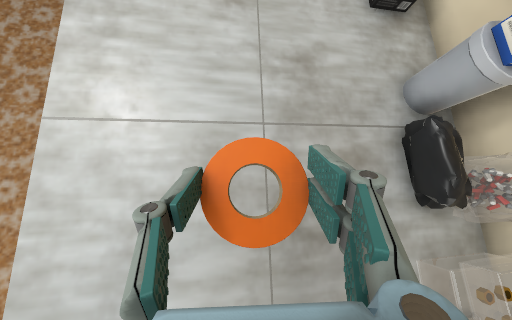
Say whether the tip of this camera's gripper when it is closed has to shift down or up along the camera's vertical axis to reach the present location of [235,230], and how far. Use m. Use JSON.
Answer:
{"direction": "down", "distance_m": 0.033}

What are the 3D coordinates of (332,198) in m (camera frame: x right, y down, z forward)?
(0.040, 0.020, 0.098)

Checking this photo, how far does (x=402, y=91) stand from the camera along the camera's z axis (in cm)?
37.8

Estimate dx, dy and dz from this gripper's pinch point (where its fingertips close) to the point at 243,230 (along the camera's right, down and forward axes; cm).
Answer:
(-0.9, 3.3, 0.3)

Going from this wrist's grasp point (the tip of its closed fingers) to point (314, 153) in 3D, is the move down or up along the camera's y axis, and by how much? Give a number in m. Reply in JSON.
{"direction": "up", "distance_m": 0.021}

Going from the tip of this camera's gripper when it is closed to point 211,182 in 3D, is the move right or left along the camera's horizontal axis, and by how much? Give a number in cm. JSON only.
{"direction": "left", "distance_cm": 3.2}

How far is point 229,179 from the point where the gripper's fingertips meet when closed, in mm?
21

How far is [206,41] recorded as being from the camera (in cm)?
33.1

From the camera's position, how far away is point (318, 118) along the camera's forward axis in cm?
33.5

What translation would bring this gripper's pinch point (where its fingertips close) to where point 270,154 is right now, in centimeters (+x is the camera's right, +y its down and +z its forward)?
(1.1, -2.1, 1.2)

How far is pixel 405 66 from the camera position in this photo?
39.3 centimetres

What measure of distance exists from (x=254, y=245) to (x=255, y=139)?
2.99 inches

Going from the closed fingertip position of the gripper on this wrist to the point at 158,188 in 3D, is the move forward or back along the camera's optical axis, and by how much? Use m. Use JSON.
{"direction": "forward", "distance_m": 0.142}

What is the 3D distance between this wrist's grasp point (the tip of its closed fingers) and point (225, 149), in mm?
35

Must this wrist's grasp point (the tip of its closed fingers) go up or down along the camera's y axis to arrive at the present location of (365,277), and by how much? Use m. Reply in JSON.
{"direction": "down", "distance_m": 0.016}

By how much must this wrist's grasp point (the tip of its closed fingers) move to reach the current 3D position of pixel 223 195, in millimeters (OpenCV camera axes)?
(-23, 9, 6)

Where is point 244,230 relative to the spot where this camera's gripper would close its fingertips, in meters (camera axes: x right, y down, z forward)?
(-0.008, 0.033, 0.003)

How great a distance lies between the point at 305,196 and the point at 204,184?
0.074 m

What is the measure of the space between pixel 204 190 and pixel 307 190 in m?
0.075

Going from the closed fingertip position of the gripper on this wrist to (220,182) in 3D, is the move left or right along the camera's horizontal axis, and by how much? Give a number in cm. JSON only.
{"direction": "left", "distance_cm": 2.6}
